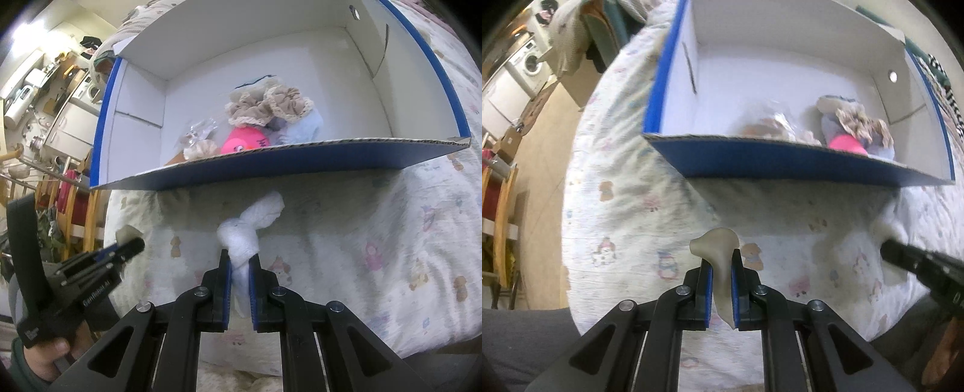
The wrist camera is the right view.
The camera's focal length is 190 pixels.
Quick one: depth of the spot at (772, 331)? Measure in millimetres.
55 millimetres
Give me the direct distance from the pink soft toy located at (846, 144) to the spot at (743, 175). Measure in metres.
0.113 metres
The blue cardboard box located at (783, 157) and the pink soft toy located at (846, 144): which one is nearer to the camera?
the blue cardboard box
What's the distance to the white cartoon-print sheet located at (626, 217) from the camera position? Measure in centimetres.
17.7 centimetres
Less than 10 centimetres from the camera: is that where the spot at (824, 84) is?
no
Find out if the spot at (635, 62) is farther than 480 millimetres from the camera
no
